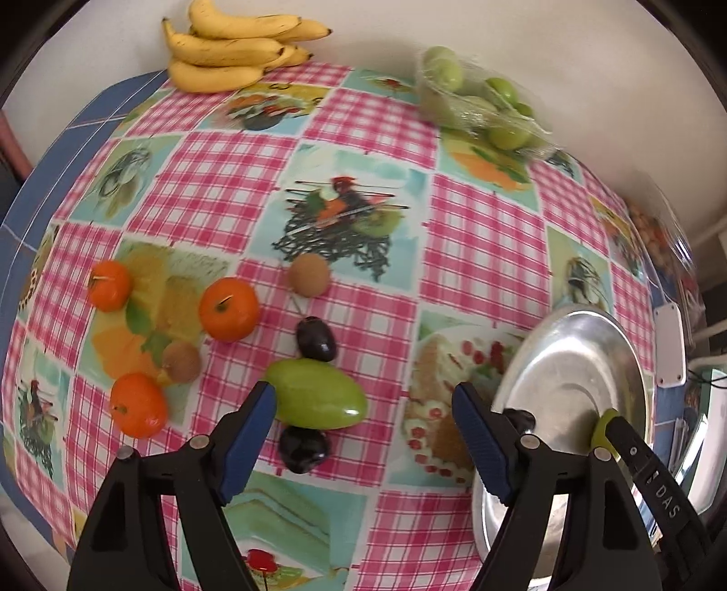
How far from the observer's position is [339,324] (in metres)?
0.174

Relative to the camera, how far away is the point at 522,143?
23.2 cm

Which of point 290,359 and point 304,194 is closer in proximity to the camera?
point 290,359

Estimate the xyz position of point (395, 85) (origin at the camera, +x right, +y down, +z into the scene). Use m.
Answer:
(0.044, -0.296, 0.274)

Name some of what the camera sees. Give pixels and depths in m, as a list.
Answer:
- pink-check cloth (477, 237): 0.209 m
- large green mango (315, 400): 0.128 m

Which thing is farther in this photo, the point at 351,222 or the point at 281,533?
the point at 351,222

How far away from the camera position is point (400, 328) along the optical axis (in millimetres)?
179

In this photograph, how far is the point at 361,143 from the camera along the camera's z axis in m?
0.221

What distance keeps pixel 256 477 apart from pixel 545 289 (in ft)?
0.865

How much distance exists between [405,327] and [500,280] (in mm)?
92

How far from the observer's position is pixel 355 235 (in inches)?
7.63

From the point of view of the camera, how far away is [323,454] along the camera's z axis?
5.26 inches

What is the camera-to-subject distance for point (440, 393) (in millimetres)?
170

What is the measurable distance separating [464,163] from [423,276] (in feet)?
0.461

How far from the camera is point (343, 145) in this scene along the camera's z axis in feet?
0.712

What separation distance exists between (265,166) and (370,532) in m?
0.282

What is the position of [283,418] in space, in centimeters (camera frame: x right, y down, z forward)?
(-4.0, 5.4, 13.1)

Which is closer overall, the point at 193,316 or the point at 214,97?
the point at 193,316
